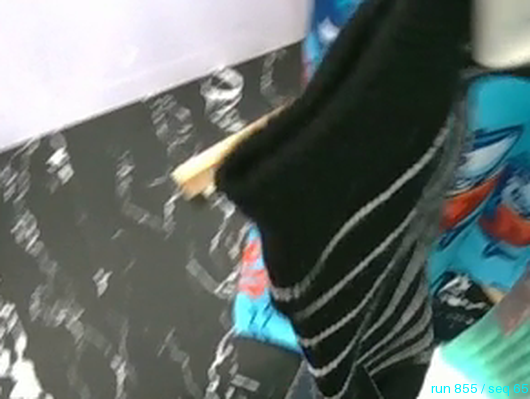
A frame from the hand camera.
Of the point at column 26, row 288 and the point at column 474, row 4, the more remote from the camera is the point at column 26, row 288.
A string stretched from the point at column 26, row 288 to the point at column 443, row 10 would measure 49 centimeters.
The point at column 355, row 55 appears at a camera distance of 8 centimeters.
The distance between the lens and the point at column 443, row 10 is 8 centimeters.
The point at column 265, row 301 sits 48 centimeters from the camera.
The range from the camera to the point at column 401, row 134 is 8 centimeters.
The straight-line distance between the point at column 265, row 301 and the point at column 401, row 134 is 40 centimeters.
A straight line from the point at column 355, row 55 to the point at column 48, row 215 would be 50 centimeters long.
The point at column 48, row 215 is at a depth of 54 centimeters.
